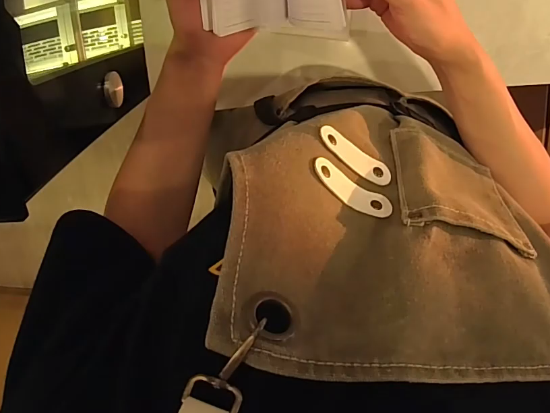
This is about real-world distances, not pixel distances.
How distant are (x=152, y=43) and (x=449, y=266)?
41.2 cm

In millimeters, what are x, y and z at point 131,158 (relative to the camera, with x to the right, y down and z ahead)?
(-140, -43, 385)

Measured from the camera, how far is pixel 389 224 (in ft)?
0.853

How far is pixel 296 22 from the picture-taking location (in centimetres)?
33.9

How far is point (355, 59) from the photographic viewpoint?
48.3 cm

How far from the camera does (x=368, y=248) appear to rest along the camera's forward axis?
0.797 ft

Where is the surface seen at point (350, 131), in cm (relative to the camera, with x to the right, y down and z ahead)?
(5.7, -5.6, 30.4)

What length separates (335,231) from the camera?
0.246 m

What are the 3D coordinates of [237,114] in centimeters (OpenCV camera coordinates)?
(-4.7, -11.4, 50.8)

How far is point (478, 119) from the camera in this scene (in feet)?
1.072

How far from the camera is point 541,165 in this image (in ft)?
1.093

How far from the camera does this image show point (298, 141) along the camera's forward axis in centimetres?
26.7

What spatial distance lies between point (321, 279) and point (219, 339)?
6.8 centimetres

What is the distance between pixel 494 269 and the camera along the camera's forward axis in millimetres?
231

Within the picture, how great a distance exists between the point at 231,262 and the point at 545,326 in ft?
0.599
